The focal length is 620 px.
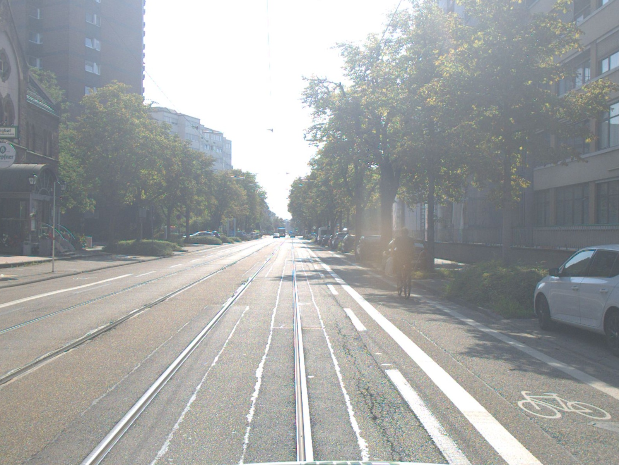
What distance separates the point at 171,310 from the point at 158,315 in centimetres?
74

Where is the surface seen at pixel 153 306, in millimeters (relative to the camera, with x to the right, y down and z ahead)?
(-3189, 1442, 12841)

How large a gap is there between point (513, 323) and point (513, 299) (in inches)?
58.6

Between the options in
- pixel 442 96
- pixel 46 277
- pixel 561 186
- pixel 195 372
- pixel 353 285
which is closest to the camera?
pixel 195 372

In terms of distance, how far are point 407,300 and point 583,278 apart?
5838 mm

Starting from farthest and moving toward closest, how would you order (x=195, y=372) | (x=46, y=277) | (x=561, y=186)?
(x=561, y=186) → (x=46, y=277) → (x=195, y=372)

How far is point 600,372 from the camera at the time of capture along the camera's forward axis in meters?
7.42

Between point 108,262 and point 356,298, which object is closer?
point 356,298

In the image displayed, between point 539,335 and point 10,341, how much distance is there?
8.17 m

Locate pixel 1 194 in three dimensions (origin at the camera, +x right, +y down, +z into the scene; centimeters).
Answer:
(-1471, -174, 3002)

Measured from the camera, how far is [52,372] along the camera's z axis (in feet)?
22.2

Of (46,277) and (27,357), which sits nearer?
(27,357)

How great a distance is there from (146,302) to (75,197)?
40.9 meters

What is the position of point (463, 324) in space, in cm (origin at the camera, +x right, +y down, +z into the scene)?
(279, 158, 1131)

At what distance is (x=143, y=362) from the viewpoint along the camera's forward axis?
7.41 metres

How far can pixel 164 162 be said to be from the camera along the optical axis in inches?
1630

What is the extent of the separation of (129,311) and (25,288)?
293 inches

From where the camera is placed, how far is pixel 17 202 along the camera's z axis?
33.2 meters

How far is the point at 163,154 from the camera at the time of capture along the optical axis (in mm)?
41381

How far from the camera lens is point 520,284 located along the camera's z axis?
13.4 meters

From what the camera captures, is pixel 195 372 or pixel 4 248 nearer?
pixel 195 372

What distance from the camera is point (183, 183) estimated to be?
2020 inches

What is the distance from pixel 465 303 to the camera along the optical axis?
48.3 ft
